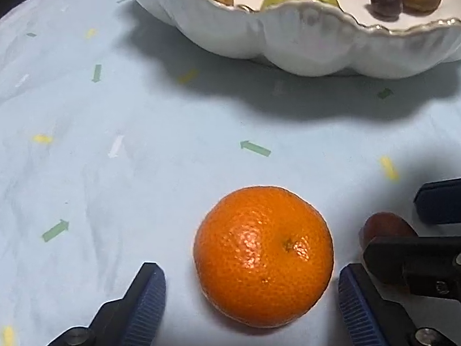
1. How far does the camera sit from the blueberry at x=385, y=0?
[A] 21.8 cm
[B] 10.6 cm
[A] 21.8 cm
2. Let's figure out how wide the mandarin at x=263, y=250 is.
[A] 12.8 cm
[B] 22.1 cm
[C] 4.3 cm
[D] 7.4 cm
[C] 4.3 cm
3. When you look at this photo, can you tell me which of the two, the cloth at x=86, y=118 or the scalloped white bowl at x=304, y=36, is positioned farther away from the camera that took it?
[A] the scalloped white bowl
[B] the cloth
[B] the cloth
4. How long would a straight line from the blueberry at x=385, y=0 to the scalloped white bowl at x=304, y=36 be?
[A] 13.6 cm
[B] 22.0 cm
[A] 13.6 cm
